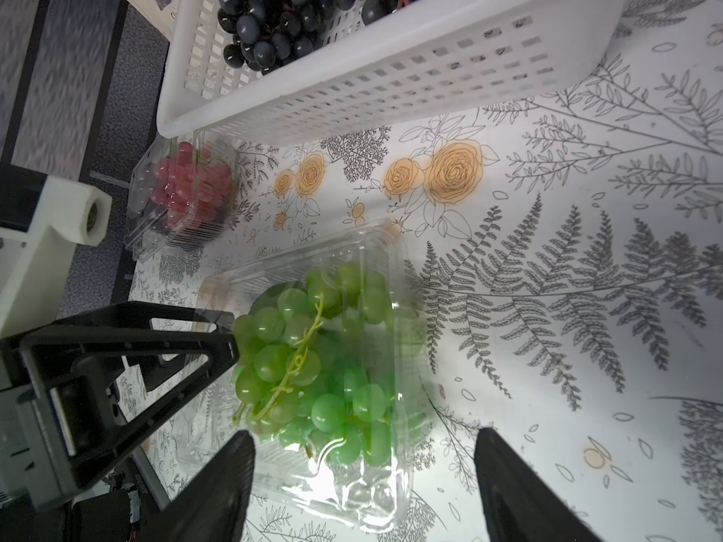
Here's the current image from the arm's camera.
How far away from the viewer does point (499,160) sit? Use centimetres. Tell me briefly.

From the lens, point (499,160) is about 18.4 cm away.

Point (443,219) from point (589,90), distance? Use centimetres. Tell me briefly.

Taking depth into account, point (443,219) and point (589,90) are 9.5 cm apart.

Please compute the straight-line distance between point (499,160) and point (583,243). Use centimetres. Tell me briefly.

The distance from point (499,160) to point (583,243) is 6.5 cm.

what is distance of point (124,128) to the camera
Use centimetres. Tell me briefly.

Point (124,128) sits 59.2 cm from the camera.

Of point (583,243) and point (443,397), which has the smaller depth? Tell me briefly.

Between point (583,243) and point (443,397), the one that comes first in depth is point (583,243).

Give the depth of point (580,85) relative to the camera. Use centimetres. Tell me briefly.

Looking through the camera, point (580,85) is about 16.3 cm away.

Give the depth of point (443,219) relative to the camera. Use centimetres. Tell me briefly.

Point (443,219) has a depth from the camera of 20.0 cm.

